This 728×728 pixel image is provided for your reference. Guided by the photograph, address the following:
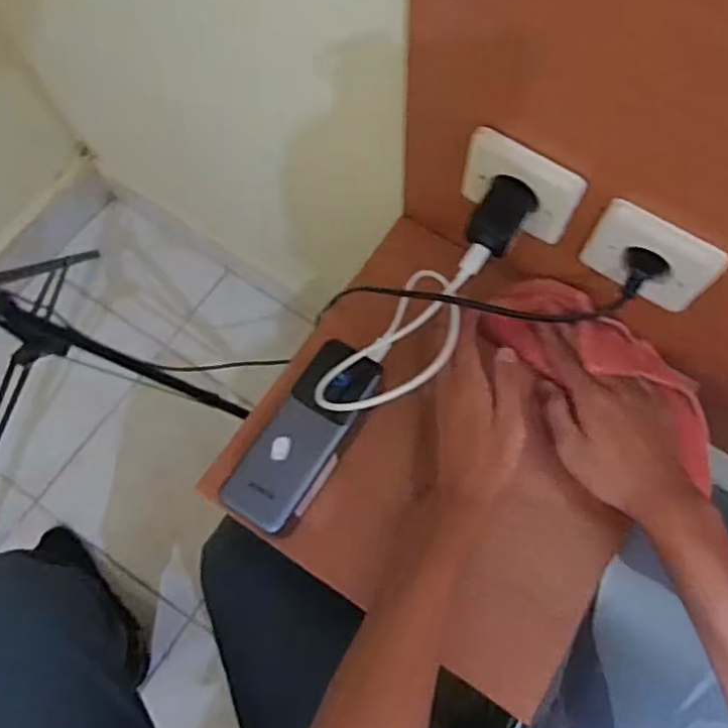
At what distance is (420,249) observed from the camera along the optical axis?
56.4 cm

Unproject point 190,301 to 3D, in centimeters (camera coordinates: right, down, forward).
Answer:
(-30.4, -11.3, 117.3)

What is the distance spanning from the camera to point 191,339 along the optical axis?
1.087 m

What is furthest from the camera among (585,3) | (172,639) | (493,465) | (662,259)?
(172,639)

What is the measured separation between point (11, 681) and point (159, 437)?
1.950 feet

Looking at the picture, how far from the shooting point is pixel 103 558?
3.317 feet

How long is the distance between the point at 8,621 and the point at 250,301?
670 millimetres

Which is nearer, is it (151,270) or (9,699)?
(9,699)

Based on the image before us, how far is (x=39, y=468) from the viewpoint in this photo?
1061 millimetres

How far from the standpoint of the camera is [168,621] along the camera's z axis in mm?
978

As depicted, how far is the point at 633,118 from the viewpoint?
0.349 m

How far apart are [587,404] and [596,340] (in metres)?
0.061

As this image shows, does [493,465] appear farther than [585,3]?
Yes

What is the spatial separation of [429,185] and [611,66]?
0.200 m

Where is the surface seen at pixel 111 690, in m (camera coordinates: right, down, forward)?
(-0.181, 0.236, 0.498)

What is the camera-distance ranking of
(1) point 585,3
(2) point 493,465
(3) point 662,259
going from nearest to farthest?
(1) point 585,3, (3) point 662,259, (2) point 493,465

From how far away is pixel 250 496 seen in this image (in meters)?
0.463

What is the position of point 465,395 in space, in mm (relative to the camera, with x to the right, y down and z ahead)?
(77, 23, 481)

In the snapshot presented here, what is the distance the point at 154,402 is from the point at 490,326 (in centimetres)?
68.8

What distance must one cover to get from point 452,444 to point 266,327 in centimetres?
66.3

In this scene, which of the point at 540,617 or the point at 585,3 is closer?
the point at 585,3

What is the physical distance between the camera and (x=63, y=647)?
0.496 metres

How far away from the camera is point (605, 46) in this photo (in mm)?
324
